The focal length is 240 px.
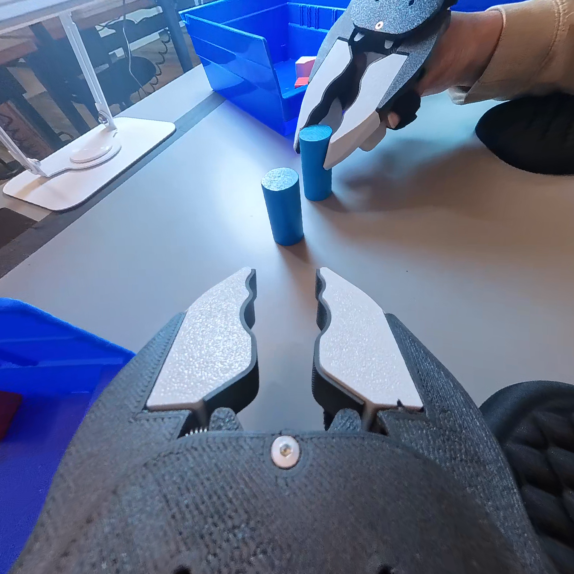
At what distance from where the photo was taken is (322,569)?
0.119ft

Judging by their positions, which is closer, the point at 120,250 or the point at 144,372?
the point at 144,372

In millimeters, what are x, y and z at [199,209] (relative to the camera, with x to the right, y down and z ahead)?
(-100, -88, 273)

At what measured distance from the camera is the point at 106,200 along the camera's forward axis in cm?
30.5

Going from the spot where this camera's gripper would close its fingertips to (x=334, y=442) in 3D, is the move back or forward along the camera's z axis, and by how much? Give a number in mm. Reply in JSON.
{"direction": "back", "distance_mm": 93}

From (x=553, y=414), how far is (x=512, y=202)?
191mm

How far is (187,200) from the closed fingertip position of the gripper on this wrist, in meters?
0.206

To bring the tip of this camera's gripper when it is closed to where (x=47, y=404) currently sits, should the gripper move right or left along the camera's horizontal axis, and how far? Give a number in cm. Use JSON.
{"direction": "left", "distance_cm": 17.0}

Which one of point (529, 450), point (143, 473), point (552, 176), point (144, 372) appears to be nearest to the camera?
point (143, 473)

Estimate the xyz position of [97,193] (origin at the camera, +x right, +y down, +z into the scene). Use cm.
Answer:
(-24.9, -12.3, 31.7)

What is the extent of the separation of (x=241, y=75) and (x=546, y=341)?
44.0cm

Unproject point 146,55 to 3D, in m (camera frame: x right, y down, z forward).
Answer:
(-1.129, -1.859, 1.936)

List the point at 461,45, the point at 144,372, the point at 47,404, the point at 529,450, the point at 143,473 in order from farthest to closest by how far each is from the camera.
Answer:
the point at 461,45 → the point at 47,404 → the point at 529,450 → the point at 144,372 → the point at 143,473

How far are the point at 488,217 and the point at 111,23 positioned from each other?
7.092 ft

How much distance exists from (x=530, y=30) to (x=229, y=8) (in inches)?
17.77

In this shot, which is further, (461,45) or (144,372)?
(461,45)

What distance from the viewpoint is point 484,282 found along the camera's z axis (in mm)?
183

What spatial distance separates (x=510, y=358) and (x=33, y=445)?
31.3cm

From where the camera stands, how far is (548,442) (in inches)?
4.51

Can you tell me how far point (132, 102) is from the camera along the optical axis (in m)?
1.808

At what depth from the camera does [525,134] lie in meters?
0.245

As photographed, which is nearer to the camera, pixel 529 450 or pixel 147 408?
pixel 147 408

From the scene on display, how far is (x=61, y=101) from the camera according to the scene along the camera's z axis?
1.392 m

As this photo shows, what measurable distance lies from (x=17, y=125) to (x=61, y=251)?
67.90 inches

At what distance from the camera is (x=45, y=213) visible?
12.03 inches

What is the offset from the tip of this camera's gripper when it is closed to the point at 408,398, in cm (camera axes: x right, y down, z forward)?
(3.3, 3.9, -8.0)

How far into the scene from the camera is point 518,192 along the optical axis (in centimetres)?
22.9
